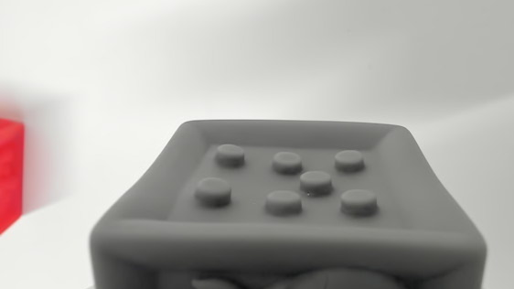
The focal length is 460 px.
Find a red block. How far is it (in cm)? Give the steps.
Position in the image: (9, 172)
Opposite edges: (12, 120), (12, 223)
Apparent size = 223 - 120 = 103 px
True size: about 5.4 cm
Depth = focal length * true size / apparent size = 460 * 5.4 / 103 = 24.1 cm
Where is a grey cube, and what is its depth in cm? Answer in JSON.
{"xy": [288, 250], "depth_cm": 6.9}
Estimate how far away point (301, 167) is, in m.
0.090
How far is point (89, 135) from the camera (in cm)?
23.5
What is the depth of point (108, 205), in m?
0.246
